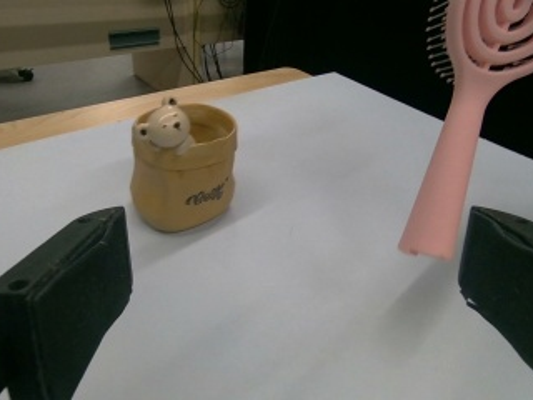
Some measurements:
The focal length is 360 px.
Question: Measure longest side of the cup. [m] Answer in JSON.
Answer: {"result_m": 0.103}

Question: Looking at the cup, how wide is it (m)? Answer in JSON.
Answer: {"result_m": 0.073}

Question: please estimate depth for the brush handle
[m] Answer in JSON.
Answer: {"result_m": 0.204}

